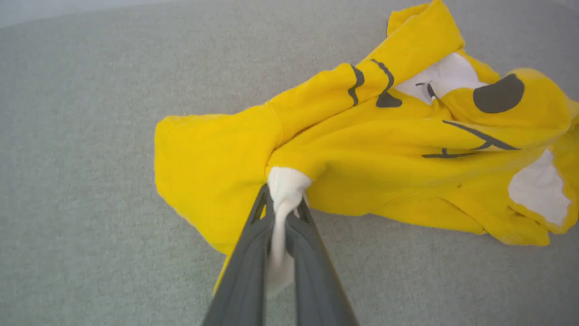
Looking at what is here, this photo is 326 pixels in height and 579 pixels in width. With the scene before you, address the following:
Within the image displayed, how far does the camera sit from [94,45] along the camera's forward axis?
9.72 inches

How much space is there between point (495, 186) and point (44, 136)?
0.405 metres

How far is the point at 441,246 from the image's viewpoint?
7.24 inches

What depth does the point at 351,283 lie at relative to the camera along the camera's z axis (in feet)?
0.553

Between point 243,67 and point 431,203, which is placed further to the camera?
point 243,67

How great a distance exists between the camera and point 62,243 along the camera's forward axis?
0.528 ft

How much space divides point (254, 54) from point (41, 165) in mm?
221

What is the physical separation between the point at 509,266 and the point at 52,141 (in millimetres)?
419

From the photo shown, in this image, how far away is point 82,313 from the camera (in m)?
0.147

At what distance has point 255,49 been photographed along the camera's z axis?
0.250 meters

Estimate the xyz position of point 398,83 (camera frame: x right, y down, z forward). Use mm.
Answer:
(93, -62, 188)

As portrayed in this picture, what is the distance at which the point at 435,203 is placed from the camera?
0.186m

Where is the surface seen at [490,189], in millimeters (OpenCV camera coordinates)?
(176, 28, 189)

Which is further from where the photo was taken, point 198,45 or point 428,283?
point 198,45

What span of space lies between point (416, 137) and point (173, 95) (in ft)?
0.695

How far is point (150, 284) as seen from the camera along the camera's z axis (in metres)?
0.156

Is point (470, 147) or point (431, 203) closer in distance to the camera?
point (470, 147)

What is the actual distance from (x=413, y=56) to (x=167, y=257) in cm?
25.4

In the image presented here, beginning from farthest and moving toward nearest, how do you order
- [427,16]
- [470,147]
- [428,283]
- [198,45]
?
[198,45] > [427,16] > [428,283] > [470,147]

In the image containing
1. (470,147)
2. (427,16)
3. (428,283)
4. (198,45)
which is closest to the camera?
(470,147)

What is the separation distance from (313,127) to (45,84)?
282 millimetres

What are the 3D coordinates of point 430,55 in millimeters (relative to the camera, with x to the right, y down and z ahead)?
(127, -91, 197)

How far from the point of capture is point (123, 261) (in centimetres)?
15.9
